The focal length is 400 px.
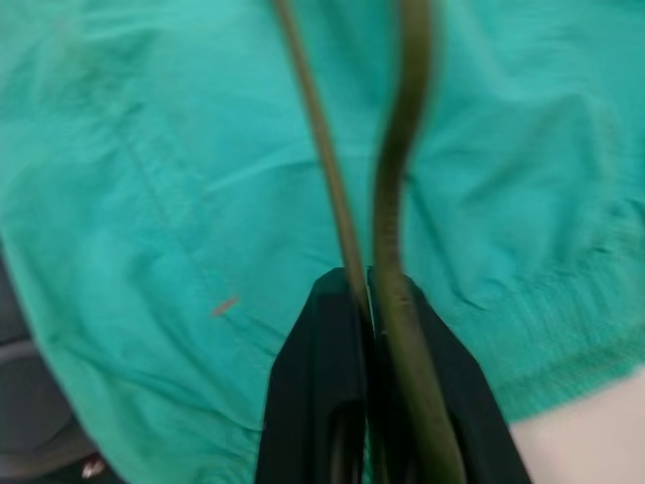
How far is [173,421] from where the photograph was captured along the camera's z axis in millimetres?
127

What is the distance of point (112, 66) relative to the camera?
141 millimetres

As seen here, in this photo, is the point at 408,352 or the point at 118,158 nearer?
the point at 408,352

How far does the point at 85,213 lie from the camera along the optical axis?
5.48 inches

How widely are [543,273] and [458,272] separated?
0.026 metres

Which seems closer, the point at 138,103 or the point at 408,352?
the point at 408,352

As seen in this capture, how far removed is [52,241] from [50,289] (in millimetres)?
17

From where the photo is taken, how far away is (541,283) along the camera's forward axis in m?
0.115

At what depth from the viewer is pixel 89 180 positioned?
5.45 inches

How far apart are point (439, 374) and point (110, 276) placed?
117 mm

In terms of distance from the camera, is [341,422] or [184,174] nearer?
[341,422]

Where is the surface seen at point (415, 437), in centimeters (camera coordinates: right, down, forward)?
(1.5, 3.0, 6.0)

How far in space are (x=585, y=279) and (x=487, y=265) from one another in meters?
0.028

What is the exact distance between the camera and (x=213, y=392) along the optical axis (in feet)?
0.411

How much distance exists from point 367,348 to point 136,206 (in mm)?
103

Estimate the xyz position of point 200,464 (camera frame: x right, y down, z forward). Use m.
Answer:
(-0.038, 0.071, 0.124)

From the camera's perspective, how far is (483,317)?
0.114 m

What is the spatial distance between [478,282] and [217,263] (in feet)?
0.269

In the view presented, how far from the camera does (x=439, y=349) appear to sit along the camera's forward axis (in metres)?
0.067

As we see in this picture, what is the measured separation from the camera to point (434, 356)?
6.6cm

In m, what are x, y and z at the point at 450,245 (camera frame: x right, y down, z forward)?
(0.038, 0.001, 0.114)
